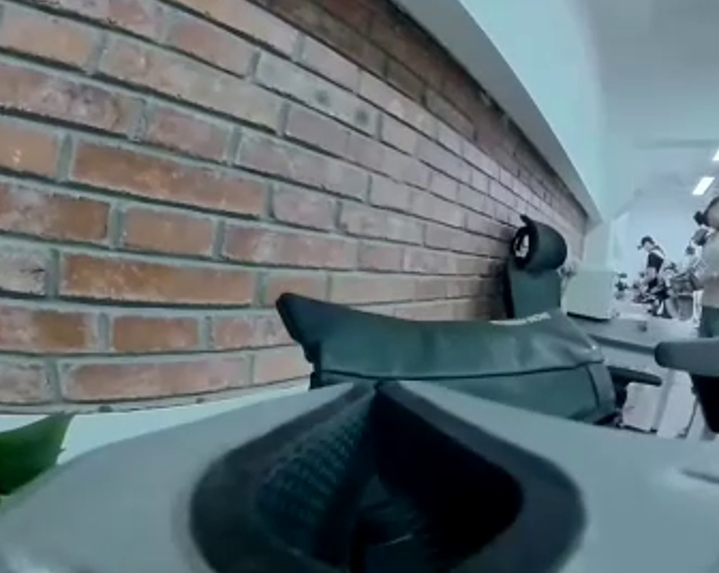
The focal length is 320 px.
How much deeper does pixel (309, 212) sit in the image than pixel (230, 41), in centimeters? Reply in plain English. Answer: The distance from the camera to pixel (309, 212) exceeds that to pixel (230, 41) by 14.3 centimeters.
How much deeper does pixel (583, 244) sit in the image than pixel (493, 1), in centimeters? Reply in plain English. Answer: The distance from the camera to pixel (583, 244) exceeds that to pixel (493, 1) by 172.3 centimeters.
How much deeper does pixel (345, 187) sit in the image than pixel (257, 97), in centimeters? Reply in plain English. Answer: The distance from the camera to pixel (345, 187) exceeds that to pixel (257, 97) by 13.2 centimeters.
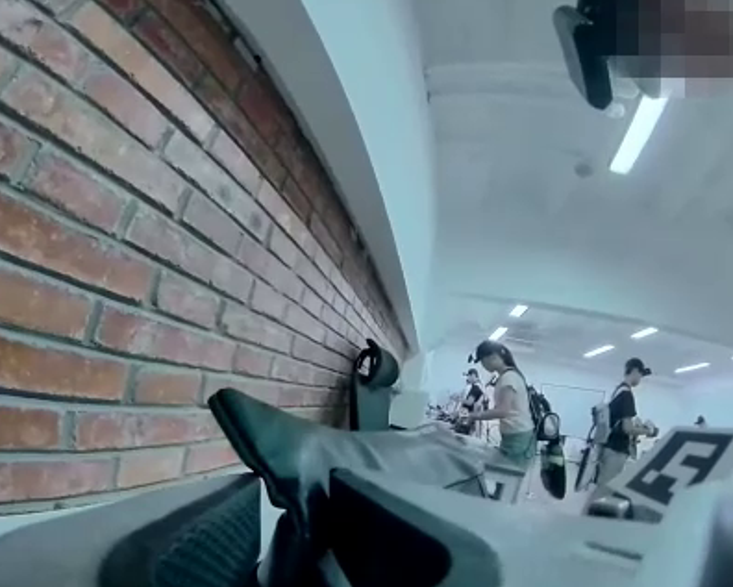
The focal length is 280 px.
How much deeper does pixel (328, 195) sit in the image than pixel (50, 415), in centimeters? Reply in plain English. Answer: The distance from the camera to pixel (328, 195) exceeds that to pixel (50, 415) by 57.8 centimeters.
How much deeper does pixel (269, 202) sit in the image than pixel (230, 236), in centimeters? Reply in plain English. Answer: The distance from the camera to pixel (269, 202) exceeds that to pixel (230, 236) by 9.0 centimeters.
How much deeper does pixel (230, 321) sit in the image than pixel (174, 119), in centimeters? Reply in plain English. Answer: The distance from the camera to pixel (230, 321) exceeds that to pixel (174, 119) by 12.7 centimeters.
